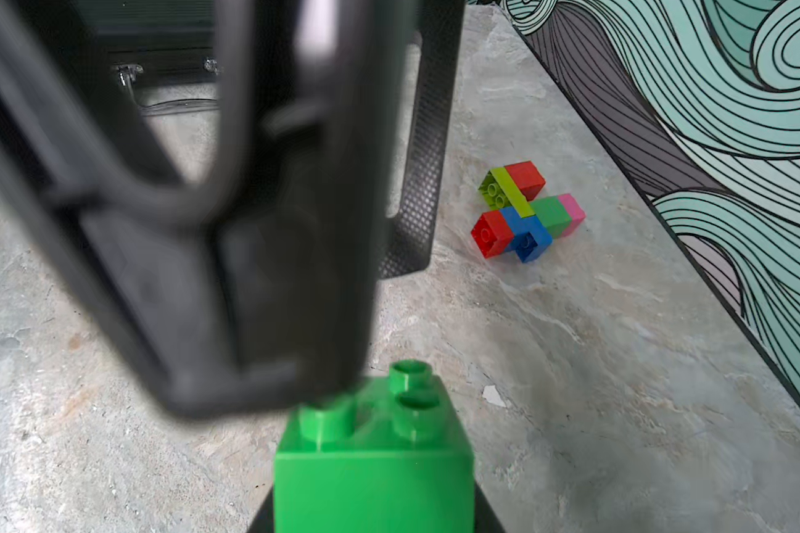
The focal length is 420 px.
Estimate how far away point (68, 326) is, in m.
0.308
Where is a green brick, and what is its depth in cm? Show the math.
Location: (373, 493)
Opposite edges: (273, 494), (473, 494)
Apparent size = 473 - 273 = 200 px
True size ≈ 3.2 cm
Depth = focal length · true size / apparent size = 420 · 3.2 / 200 = 6.7 cm
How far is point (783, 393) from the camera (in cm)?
42.0
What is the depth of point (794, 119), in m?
0.421
